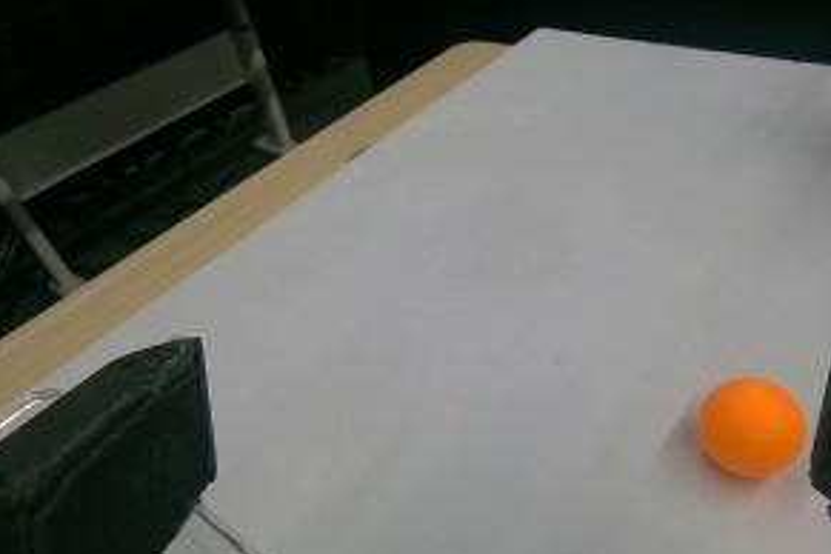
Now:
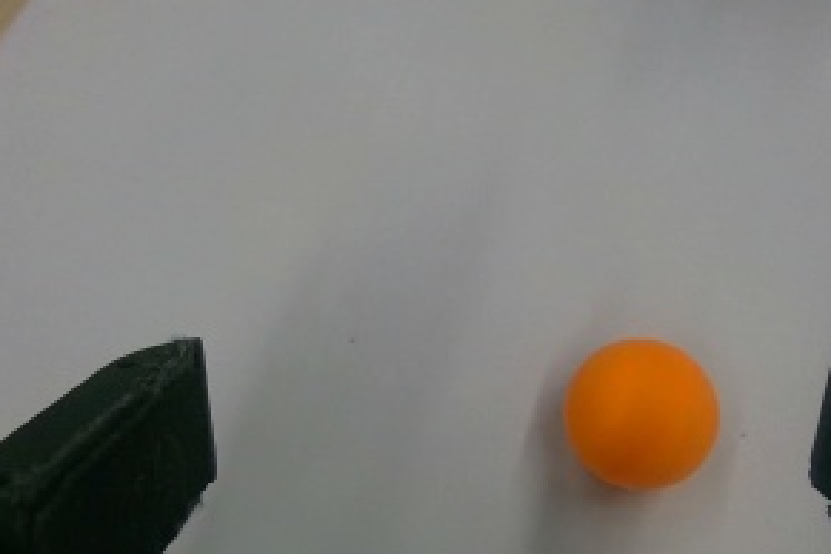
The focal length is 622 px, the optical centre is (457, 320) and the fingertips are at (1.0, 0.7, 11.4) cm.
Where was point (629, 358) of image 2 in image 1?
[743, 386]
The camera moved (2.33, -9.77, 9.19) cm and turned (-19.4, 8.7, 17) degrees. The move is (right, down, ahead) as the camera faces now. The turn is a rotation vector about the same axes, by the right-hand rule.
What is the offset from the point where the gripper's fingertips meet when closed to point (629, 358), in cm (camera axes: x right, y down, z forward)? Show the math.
In image 1: (743, 386)
Lens distortion: small
Corrected for the turn = (743, 386) rotated by (19.4, -8.7, -17) degrees = (621, 105)
Shift in y = 105 - 358 = -253 px
Pixels from centre = 105 - 320 = -215 px
Depth = (focal length × move down - pixels from centre × move ahead) / shift = (622 × (-9.77) - (-215) × 9.19) / (-253) = (-6076.94 - (-1975.85)) / (-253) = -4101.09 / (-253) = 16.2 cm
Right of the camera = (x - centre x) × depth / focal length = (629 - 457) × 16.2 / 622 = 4.5 cm
Down from the camera = (y - centre y) × depth / focal length = (358 - 320) × 16.2 / 622 = 1.0 cm
From the fingertips = (right, down, depth) - fingertips = (4.5, 1.0, 16.2) - (1.0, 0.7, 11.4) = (3.5, 0.3, 4.8) cm
Between the fingers? no
